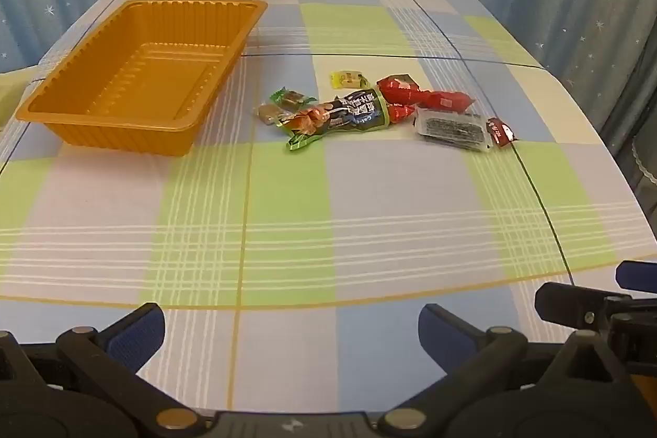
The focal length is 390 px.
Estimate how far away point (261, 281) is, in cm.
29.1
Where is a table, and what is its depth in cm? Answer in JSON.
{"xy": [250, 221], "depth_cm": 32.5}
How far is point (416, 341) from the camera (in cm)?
26.0
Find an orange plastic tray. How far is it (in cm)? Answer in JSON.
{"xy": [145, 80], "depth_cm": 45.5}
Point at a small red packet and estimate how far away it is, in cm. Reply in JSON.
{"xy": [502, 133], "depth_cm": 38.1}
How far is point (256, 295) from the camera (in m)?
0.284
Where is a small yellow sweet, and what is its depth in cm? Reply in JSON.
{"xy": [347, 79], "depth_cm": 43.9}
